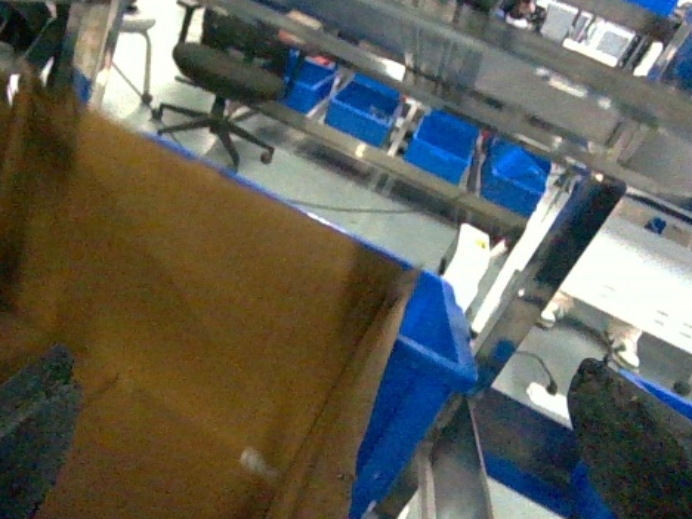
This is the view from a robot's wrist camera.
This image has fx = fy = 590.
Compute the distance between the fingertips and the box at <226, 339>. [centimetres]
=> 33.5
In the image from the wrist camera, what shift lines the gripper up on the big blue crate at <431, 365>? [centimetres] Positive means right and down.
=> [10.6, 23.1]
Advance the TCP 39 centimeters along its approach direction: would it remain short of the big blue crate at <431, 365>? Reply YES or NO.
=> NO
